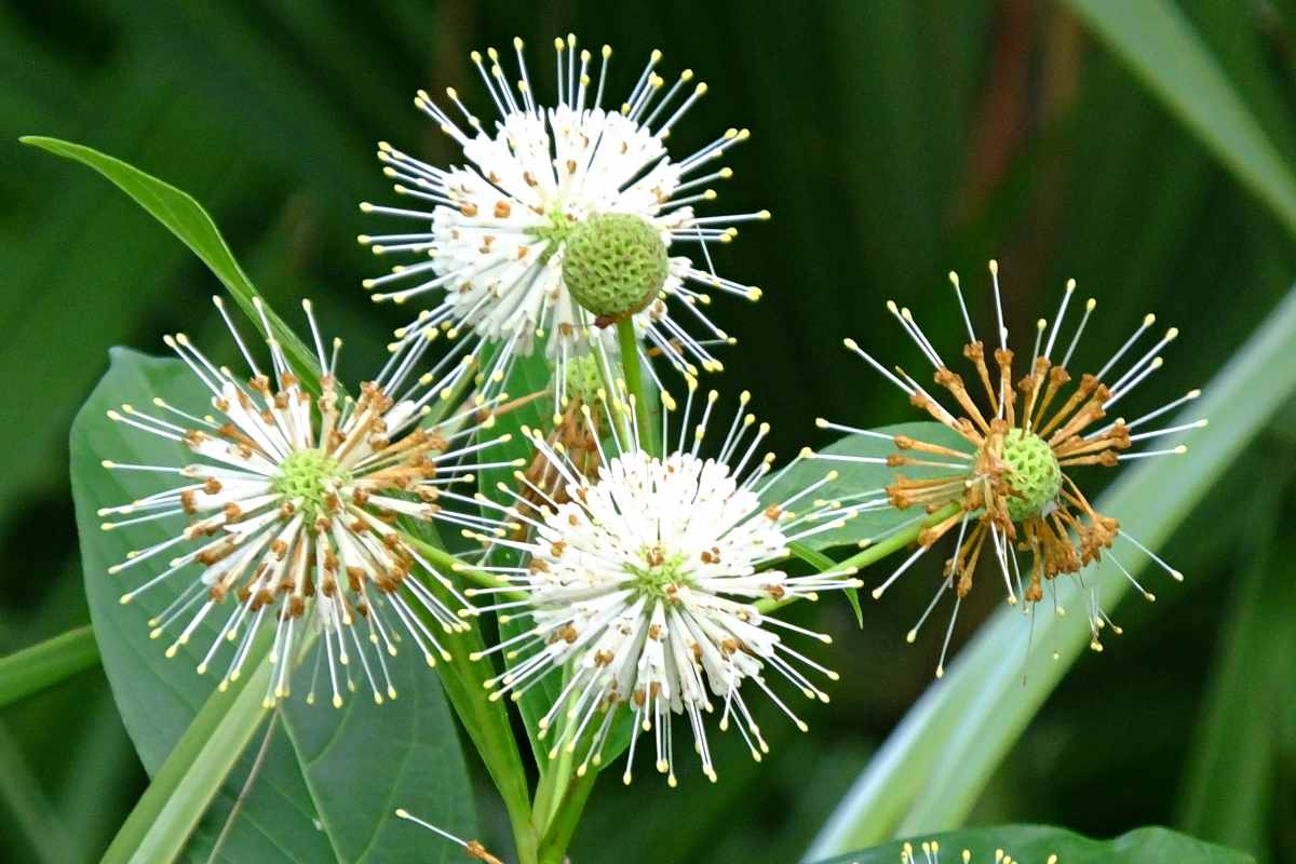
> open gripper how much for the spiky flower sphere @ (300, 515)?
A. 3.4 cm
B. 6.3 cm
A.
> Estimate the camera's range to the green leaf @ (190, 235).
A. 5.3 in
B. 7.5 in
B.
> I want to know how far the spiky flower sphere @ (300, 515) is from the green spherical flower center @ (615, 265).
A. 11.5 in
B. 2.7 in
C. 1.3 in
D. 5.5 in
C.
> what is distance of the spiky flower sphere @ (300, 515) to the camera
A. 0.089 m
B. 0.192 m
B.
